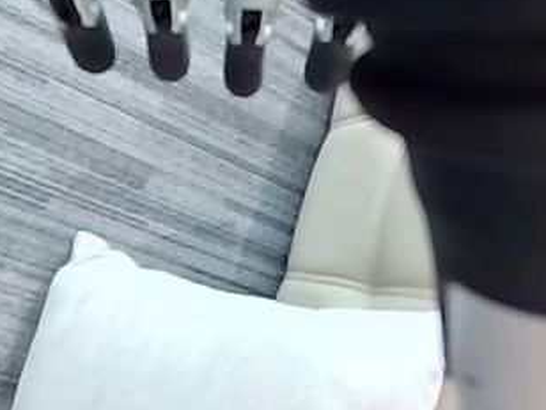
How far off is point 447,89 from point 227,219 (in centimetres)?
64.3

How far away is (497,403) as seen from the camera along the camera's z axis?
0.07 meters

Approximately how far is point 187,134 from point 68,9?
1.731 ft

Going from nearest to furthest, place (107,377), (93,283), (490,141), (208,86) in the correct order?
(490,141) → (107,377) → (93,283) → (208,86)

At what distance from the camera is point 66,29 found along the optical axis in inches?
5.93

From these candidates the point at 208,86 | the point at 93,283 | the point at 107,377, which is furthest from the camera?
the point at 208,86

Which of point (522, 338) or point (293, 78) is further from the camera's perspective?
point (293, 78)

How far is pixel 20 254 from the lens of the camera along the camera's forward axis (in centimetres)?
56.3

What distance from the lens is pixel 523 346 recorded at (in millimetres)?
66

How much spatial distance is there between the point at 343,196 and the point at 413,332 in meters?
0.23

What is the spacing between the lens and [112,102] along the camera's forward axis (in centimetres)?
61.6

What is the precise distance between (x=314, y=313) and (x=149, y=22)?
1.036 feet

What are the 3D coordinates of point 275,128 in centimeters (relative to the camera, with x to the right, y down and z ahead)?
(0.2, -10.6, 73.2)

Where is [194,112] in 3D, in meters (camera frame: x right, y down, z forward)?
(-0.102, -0.118, 0.670)

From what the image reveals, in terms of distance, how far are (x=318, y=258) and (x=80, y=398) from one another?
0.28 meters

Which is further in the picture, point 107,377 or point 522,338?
point 107,377

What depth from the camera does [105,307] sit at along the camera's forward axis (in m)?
0.50

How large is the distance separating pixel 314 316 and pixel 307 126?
1.275 ft

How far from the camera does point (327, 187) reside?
25.30 inches

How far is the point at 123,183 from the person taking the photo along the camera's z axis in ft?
2.04

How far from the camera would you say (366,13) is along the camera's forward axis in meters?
0.06

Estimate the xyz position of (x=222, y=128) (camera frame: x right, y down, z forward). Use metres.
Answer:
(-0.067, -0.100, 0.690)
